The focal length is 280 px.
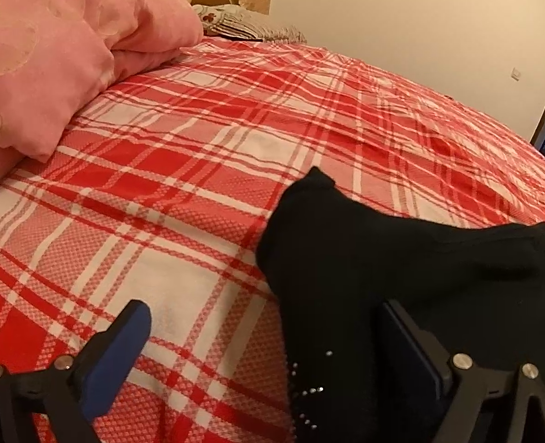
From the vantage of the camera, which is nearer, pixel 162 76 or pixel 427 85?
pixel 162 76

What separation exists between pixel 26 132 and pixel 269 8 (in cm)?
173.2

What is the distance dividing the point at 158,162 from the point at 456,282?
0.666 ft

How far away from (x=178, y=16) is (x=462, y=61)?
85.28 inches

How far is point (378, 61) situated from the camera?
164.5 centimetres

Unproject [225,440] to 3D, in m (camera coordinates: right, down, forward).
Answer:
(-0.017, 0.084, 0.083)

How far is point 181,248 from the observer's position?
0.453 ft

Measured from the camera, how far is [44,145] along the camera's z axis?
15.1 cm

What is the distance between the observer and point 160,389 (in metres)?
0.090

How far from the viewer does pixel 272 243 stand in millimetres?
121

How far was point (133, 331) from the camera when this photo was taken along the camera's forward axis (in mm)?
89

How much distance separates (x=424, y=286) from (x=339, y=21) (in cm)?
195.3

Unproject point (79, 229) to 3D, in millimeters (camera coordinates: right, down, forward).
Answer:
(-110, 5, 133)

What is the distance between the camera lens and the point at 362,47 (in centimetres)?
159.1

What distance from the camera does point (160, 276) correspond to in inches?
4.91

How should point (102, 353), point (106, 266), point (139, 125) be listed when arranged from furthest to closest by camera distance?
point (139, 125) → point (106, 266) → point (102, 353)

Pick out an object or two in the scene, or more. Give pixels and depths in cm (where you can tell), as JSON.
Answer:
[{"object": "red plaid bed", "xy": [187, 168], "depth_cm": 18.8}, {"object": "folded pink quilt", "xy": [21, 61]}, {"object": "black pants", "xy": [407, 259], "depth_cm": 11.5}]

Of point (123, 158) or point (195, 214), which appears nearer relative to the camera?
point (195, 214)
